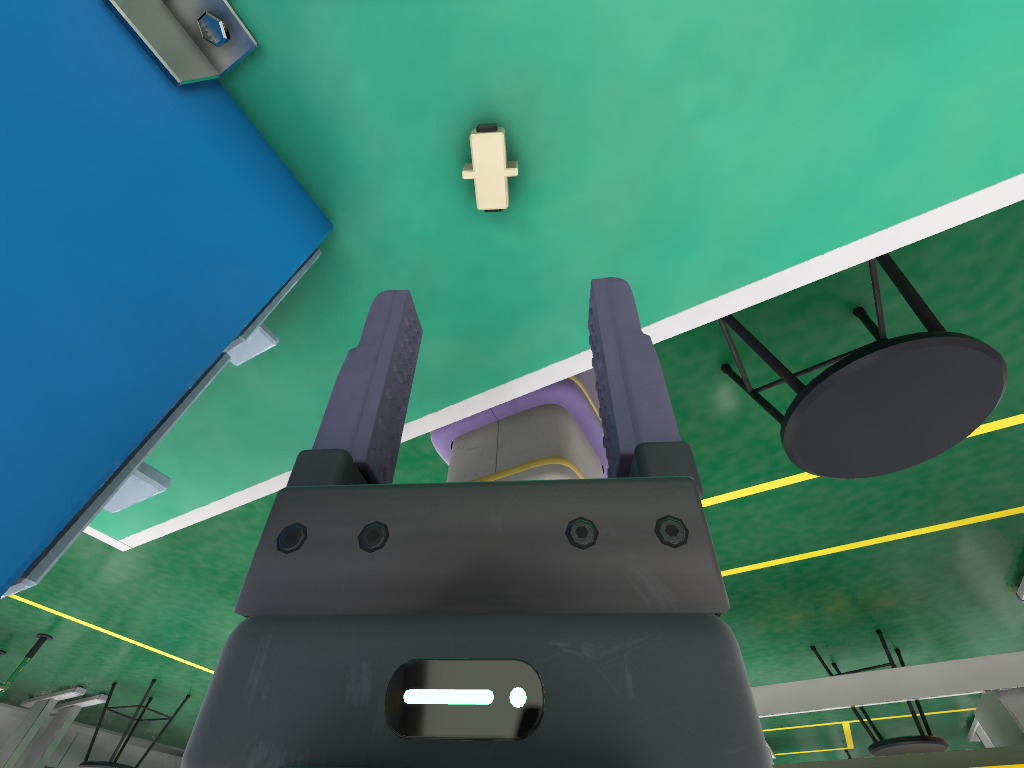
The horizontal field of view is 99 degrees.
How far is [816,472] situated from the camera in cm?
82.3

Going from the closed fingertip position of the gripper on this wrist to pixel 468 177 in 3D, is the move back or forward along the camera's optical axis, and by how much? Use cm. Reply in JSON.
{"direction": "forward", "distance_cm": 4.7}

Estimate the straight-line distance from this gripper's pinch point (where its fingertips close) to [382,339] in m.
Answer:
0.036

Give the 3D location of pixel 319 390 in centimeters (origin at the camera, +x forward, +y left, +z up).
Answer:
(26.5, 11.6, -0.4)

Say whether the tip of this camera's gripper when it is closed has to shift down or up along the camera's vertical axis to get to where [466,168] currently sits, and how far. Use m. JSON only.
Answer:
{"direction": "up", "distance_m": 0.064}

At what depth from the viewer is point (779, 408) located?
4.347 feet

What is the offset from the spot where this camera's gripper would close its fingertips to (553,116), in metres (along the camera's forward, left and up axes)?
(0.044, -0.019, 0.082)

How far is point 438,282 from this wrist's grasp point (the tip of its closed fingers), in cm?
10.0

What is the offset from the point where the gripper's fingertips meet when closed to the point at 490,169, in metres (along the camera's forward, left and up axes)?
(0.045, 0.006, 0.062)

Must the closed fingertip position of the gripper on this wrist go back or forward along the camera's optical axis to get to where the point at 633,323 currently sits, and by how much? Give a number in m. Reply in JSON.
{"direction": "back", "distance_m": 0.021}

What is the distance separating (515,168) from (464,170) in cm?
2.0

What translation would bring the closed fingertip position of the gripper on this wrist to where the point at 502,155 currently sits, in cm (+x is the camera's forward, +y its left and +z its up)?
(4.2, 0.1, 6.5)

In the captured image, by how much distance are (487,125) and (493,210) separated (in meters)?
0.031

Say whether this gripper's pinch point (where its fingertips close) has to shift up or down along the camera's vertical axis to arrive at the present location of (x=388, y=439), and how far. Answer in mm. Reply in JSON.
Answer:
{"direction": "down", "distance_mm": 35}

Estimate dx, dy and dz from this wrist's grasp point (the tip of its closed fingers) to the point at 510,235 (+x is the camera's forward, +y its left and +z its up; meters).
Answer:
(0.074, -0.002, 0.046)

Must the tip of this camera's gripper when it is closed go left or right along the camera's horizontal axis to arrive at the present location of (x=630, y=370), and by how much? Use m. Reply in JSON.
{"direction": "right", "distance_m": 0.029}

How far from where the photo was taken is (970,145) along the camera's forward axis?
17.6cm

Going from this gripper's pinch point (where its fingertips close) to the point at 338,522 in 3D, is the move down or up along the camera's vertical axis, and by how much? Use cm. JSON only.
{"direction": "down", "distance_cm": 4.4}

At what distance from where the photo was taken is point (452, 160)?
0.183 metres

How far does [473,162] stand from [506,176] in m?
0.014
